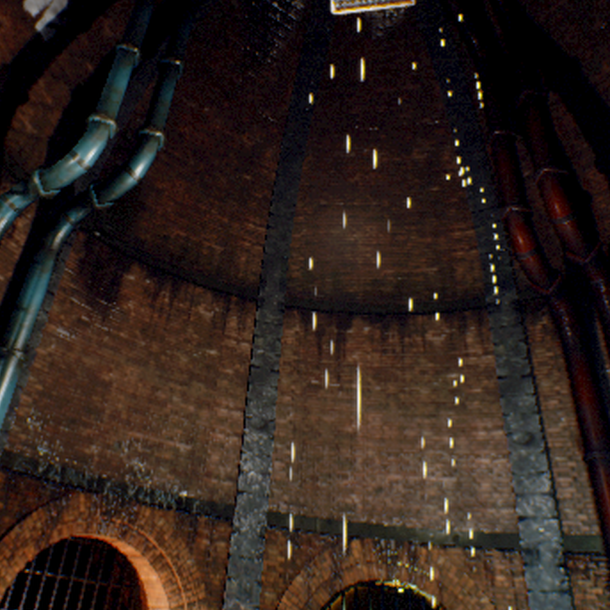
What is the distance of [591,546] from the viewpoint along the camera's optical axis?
11.0 m

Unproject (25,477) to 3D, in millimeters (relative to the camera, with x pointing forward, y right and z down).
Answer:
(9952, -4957, 2994)

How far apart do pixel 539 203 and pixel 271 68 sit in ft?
24.9

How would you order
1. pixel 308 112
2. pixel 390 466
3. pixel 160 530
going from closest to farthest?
pixel 160 530
pixel 390 466
pixel 308 112

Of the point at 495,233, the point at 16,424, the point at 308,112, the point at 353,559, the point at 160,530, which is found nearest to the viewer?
the point at 16,424

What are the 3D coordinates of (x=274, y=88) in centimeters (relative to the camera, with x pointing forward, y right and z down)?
(1501, -87, -599)

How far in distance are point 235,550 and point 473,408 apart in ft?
18.8

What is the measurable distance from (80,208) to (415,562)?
9.41 m

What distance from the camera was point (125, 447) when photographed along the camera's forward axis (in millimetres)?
11510

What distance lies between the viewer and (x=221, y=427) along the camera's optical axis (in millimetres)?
12712

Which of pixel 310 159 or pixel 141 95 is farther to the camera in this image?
pixel 310 159

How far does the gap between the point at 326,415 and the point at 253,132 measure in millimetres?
7591

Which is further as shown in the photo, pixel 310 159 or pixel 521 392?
pixel 310 159

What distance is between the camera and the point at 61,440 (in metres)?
10.6

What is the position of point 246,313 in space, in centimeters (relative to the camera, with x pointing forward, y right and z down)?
(1410, -152, 16)

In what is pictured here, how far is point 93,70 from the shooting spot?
11988mm

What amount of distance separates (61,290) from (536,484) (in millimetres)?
9928

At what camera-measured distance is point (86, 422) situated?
11051 mm

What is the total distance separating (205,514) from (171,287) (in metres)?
4.98

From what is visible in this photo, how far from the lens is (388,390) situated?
1369 cm

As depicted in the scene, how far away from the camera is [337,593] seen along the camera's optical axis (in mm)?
12103

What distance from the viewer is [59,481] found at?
10.3 metres

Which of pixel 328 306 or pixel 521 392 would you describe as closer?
pixel 521 392
